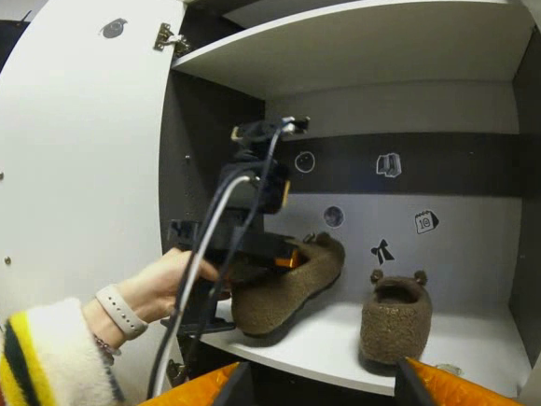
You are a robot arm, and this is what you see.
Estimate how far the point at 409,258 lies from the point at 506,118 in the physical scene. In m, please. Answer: about 0.333 m
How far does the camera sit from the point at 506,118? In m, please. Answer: about 0.362 m
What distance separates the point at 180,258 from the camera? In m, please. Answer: about 0.289 m
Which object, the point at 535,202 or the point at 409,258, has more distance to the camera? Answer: the point at 409,258
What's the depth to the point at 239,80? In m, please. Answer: about 0.520 m
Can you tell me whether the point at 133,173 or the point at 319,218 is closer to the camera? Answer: the point at 133,173
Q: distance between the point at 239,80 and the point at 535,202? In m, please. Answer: about 0.536 m
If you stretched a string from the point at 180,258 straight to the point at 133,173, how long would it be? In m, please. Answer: about 0.166 m
